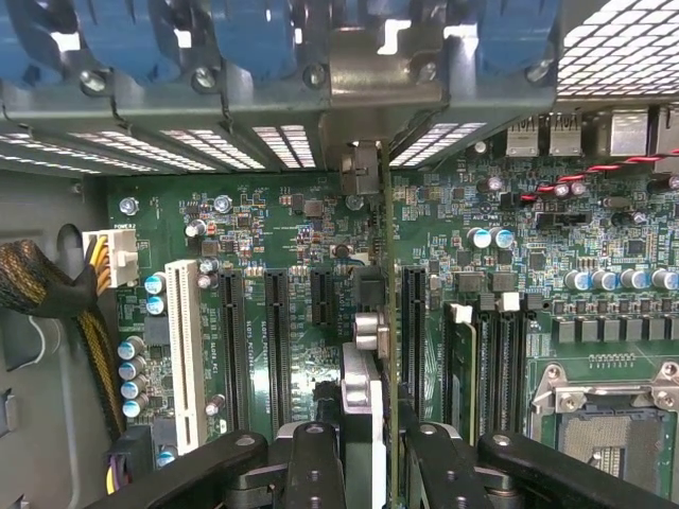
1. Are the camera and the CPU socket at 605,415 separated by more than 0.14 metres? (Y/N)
Y
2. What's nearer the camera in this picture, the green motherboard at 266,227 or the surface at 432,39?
the surface at 432,39
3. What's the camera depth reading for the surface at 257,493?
about 0.095 metres
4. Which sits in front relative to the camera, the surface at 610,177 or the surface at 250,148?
the surface at 250,148
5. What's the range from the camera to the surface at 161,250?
about 0.188 metres
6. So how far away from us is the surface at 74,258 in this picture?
about 0.173 metres
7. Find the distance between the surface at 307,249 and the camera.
about 0.189 metres
